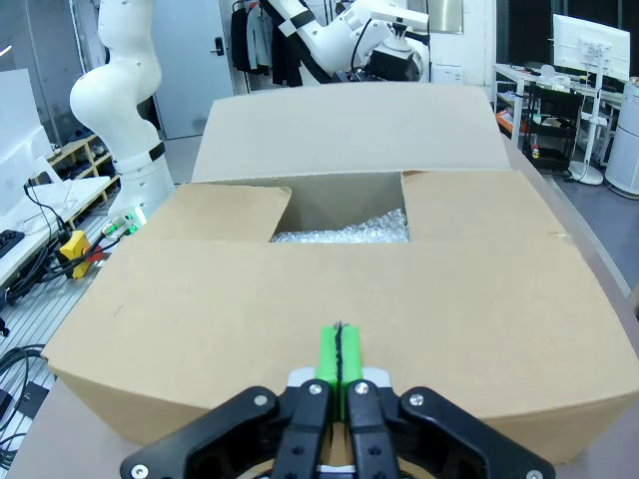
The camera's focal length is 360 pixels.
- the spot at pixel [132, 438] camera range: 0.2m.
- sensor-to-spot at pixel [131, 426] distance: 0.2m.
- more distant: the spot at pixel [182, 112] or the spot at pixel [248, 242]: The spot at pixel [182, 112].
